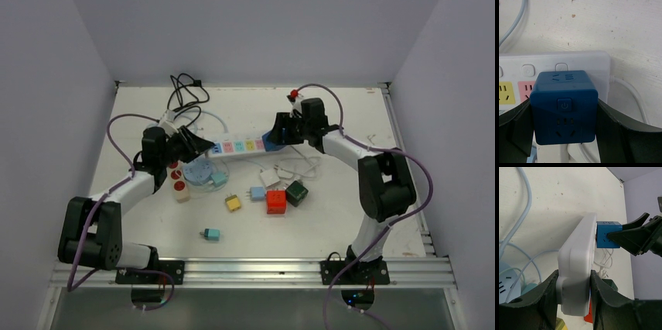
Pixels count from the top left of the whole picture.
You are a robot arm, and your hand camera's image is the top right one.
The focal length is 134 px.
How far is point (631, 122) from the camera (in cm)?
7.7
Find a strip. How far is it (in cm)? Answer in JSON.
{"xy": [506, 68], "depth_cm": 16.2}
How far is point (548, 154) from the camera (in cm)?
22.6
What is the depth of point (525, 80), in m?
0.166
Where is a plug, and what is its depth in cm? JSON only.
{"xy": [563, 108], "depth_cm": 11.3}
